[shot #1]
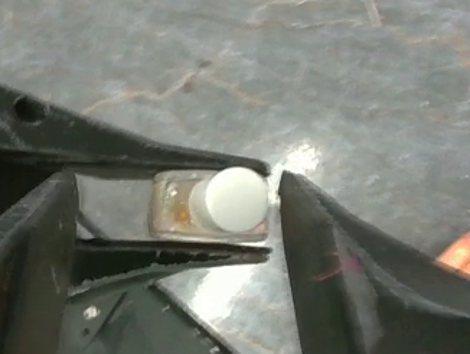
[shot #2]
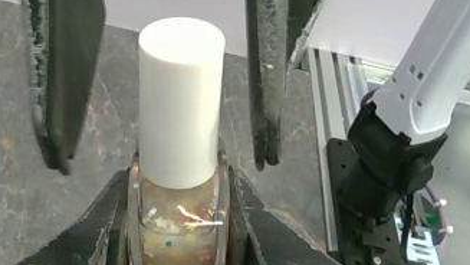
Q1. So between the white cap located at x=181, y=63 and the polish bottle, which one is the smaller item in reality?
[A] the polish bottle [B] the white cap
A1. B

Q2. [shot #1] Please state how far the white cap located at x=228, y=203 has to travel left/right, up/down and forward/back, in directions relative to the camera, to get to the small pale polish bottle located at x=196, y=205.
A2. Left 0.009 m, down 0.001 m, forward 0.000 m

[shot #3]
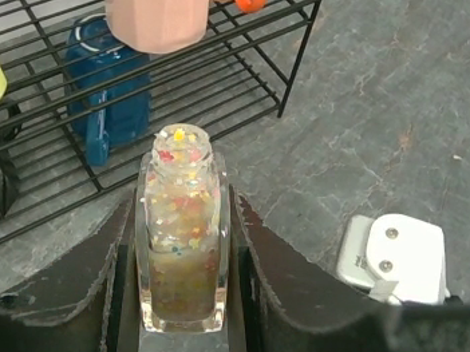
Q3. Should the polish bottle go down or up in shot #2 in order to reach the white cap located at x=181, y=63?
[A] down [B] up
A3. B

